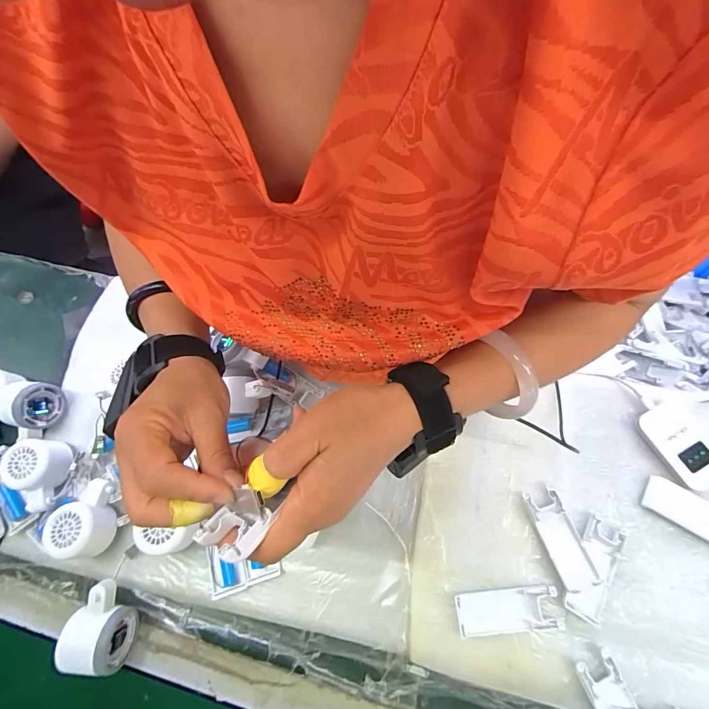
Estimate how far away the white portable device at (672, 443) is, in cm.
46.1
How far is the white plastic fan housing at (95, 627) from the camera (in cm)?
41.4
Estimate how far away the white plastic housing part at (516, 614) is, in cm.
41.0
